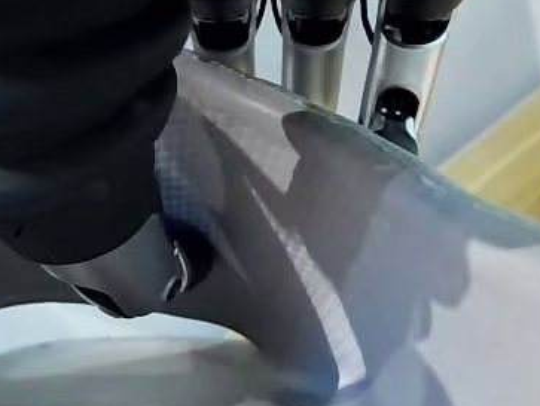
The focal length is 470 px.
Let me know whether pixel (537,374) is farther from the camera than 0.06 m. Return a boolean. true
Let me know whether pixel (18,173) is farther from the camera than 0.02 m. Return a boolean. true
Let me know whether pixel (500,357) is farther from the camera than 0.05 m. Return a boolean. true
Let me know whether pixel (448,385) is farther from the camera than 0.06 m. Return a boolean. true
